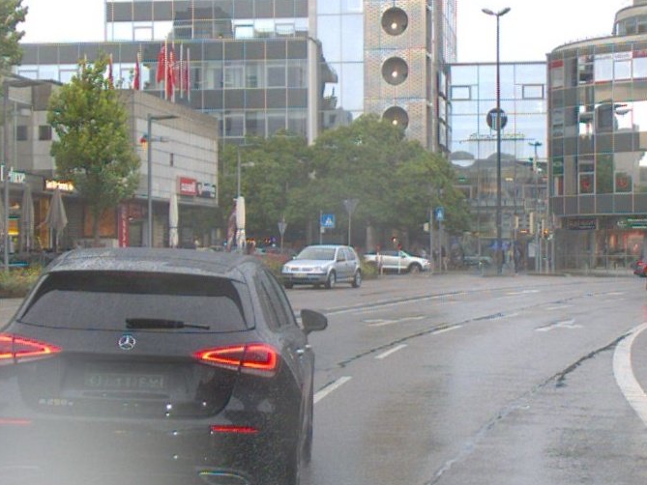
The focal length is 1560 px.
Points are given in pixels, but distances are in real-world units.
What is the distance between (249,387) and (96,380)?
2.40 feet

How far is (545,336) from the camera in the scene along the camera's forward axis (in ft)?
88.9

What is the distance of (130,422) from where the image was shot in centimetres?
749

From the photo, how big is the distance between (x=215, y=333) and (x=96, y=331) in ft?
1.87

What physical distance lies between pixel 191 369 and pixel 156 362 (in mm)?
190

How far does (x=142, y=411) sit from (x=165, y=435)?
0.19 meters

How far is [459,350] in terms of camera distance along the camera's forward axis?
2320 centimetres

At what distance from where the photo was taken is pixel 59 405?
24.5 feet

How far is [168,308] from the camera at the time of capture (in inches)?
298

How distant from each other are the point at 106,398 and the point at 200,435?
0.49m

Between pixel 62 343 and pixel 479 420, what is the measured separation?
23.1 ft

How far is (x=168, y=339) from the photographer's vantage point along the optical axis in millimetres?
7542

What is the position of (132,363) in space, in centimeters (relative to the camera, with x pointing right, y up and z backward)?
(-91, -55, -749)

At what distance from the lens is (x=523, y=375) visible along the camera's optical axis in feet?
61.6

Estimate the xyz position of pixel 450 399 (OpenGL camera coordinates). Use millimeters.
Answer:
(1279, -1513, -15712)

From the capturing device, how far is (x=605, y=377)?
18.9 metres

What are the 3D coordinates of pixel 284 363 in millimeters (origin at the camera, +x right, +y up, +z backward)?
(-191, -570, -7716)

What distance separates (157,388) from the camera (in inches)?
293
